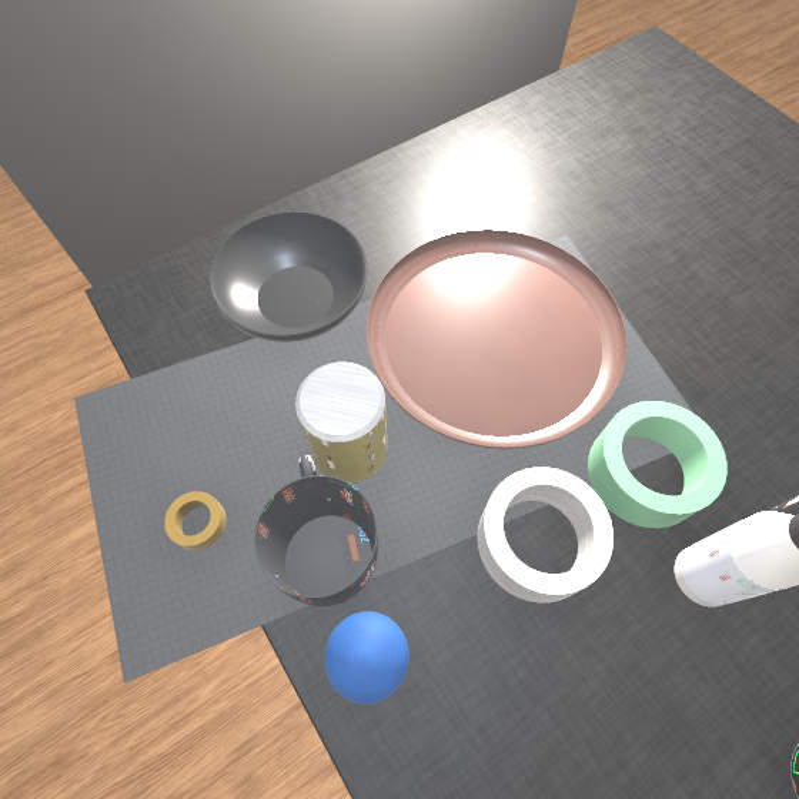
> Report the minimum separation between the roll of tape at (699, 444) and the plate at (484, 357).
1.4 centimetres
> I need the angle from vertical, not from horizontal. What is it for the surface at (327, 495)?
3 deg
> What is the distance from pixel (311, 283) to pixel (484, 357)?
21.5 centimetres
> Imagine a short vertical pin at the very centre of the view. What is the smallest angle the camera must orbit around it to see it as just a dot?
27 deg
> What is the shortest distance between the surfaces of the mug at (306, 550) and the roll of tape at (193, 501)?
6.0 centimetres
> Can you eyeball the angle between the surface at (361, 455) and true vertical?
0 deg
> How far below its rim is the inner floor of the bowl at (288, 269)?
4.6 centimetres
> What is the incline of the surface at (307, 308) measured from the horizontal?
0 deg
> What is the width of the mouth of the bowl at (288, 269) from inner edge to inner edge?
16.3 centimetres
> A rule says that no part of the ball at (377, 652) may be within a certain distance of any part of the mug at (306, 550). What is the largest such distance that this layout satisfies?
1.2 centimetres
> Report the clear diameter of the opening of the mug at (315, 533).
9.0 centimetres
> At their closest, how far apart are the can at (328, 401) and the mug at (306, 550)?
0.6 centimetres
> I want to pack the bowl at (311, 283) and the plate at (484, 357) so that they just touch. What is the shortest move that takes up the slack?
1.2 centimetres
